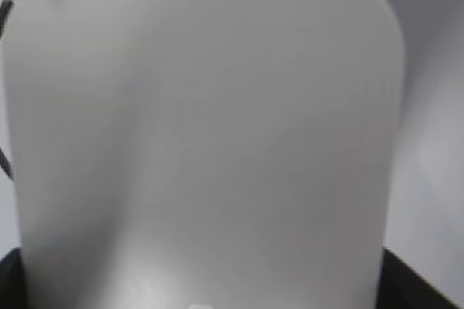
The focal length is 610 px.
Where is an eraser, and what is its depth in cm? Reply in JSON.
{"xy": [201, 206], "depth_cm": 10.3}
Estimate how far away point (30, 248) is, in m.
0.108
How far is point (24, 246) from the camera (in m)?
0.108
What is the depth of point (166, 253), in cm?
10.6
